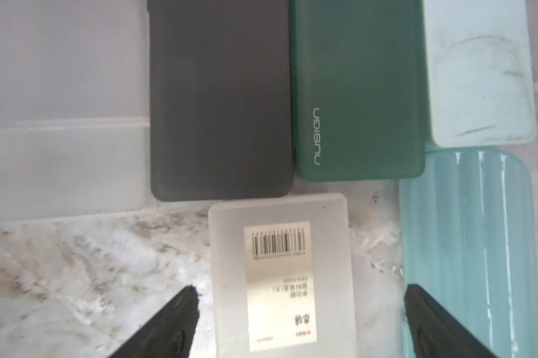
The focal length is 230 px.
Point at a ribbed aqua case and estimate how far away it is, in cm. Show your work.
Pixel: (467, 247)
Opposite edges: (403, 267), (535, 259)
Size in the image = √((535 - 403)² + (267 - 259)²) = 132 px
Actual size ≈ 7.4 cm
Distance = focal length × actual size / size in the image = 230 × 7.4 / 132 = 12.9 cm
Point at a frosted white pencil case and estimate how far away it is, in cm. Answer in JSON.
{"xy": [280, 283], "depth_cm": 11.7}
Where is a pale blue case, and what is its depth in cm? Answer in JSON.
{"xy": [479, 50], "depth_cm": 12.8}
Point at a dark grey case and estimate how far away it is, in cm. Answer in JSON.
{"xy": [219, 85], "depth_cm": 11.3}
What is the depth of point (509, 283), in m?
0.133
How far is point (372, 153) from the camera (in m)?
0.121
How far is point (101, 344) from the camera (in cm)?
12.7
